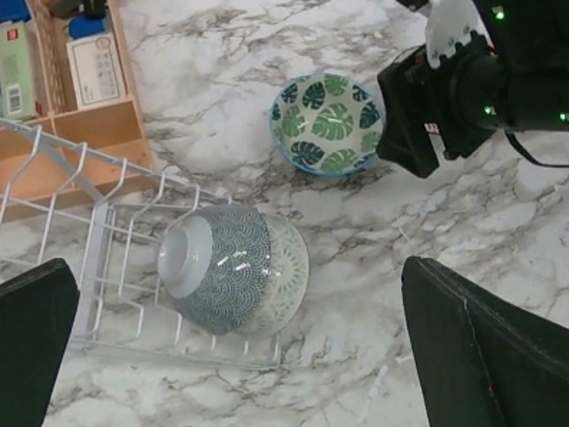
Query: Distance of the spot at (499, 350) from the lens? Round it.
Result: 0.09 m
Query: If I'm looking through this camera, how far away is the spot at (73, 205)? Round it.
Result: 0.60 m
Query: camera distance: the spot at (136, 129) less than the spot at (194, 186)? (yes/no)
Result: no
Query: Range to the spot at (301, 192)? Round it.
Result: 0.63 m
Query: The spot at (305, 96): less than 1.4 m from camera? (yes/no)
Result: yes
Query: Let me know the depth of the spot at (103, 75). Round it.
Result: 0.62 m
